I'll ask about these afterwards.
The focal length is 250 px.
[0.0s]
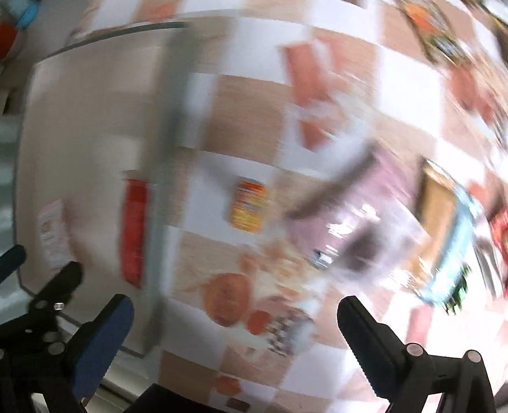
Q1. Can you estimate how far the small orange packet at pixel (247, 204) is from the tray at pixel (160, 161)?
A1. 6.6cm.

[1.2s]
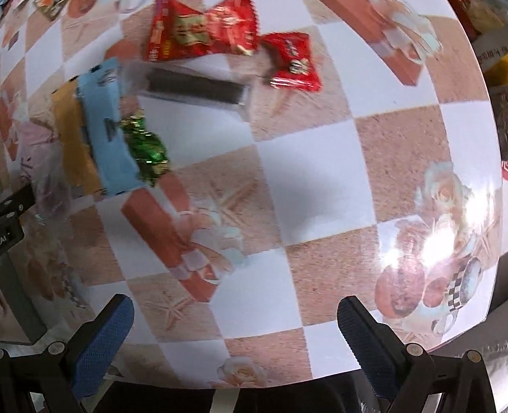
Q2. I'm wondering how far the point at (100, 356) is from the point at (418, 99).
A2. 18.3cm.

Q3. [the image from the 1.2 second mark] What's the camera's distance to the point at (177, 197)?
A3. 13.2cm.

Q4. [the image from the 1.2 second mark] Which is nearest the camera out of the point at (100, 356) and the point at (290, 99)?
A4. The point at (100, 356).

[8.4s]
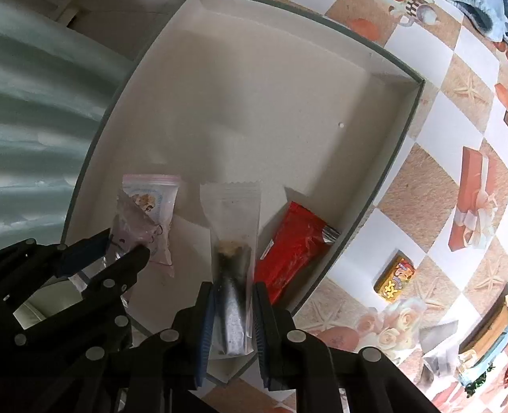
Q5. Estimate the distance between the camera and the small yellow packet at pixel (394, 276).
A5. 15.9cm.

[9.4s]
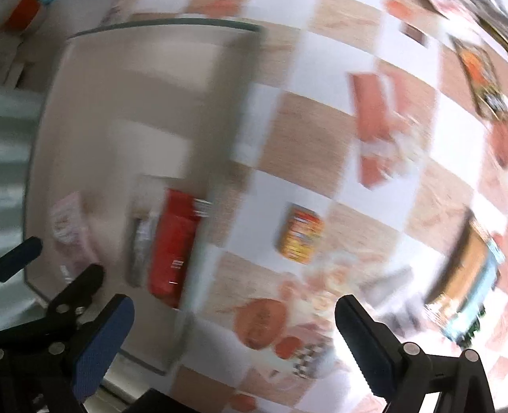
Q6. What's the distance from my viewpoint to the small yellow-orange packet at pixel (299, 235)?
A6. 15.1cm.

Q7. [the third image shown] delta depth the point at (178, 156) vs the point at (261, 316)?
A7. 9.5cm.

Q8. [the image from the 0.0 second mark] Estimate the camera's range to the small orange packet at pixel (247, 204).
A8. 14.7cm.

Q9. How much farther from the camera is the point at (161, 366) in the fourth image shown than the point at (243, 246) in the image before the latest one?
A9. 7.0cm.

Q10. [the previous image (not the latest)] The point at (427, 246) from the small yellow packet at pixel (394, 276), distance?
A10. 3.6cm.

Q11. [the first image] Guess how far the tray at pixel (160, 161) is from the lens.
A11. 15.5cm.

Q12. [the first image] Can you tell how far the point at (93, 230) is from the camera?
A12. 17.3cm.

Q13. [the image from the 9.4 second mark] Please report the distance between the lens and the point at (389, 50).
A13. 13.2cm.

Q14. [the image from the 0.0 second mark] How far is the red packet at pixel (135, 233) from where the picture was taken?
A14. 16.3cm.

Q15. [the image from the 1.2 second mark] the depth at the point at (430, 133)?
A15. 10.5cm.

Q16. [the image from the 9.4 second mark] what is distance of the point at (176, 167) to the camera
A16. 16.3cm.

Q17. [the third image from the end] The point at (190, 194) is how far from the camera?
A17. 13.1cm.

